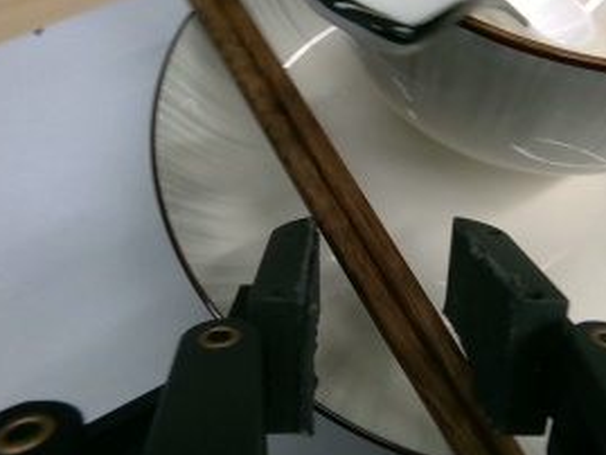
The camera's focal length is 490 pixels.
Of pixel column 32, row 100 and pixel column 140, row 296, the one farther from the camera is pixel column 32, row 100.
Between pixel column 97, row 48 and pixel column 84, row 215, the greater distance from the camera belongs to pixel column 97, row 48.
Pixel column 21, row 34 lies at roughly 18.8 centimetres from the camera.
